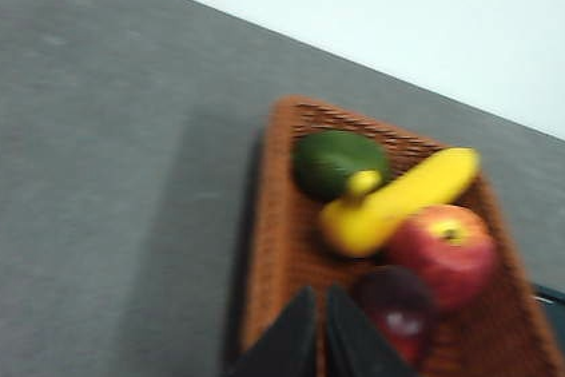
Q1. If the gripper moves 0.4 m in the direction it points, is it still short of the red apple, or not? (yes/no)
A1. No

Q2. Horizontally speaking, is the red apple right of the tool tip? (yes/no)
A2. Yes

